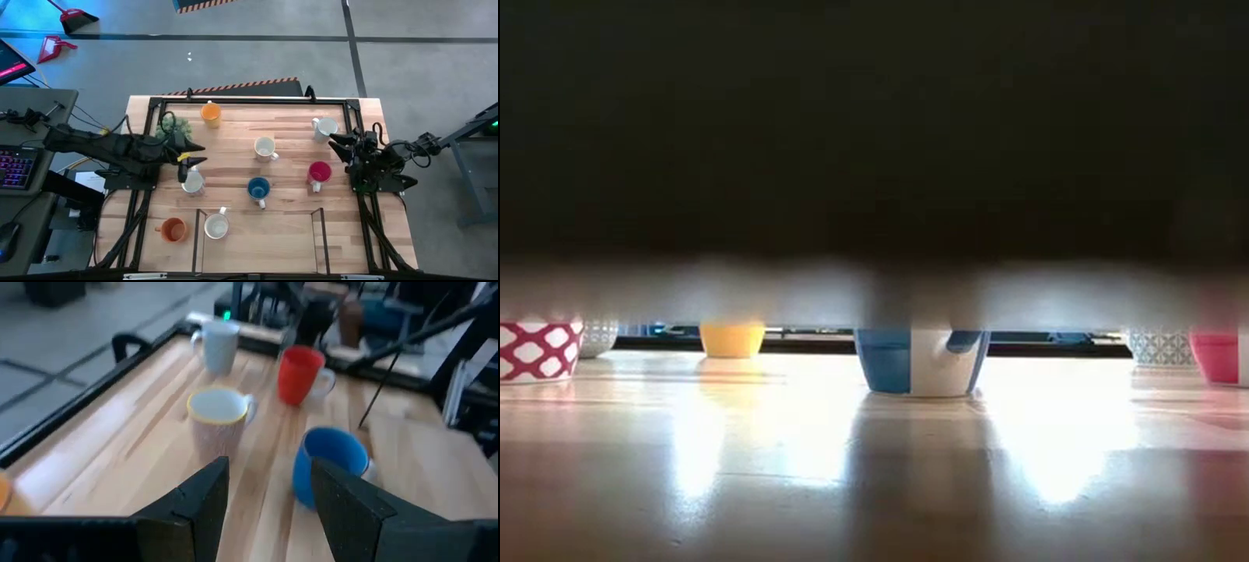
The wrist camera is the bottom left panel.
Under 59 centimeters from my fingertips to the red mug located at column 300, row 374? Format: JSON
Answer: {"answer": true}
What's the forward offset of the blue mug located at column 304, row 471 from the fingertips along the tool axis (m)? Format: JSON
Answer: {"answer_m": 0.188}
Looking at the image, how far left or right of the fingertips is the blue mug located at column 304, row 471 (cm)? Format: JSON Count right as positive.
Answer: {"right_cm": 5.8}
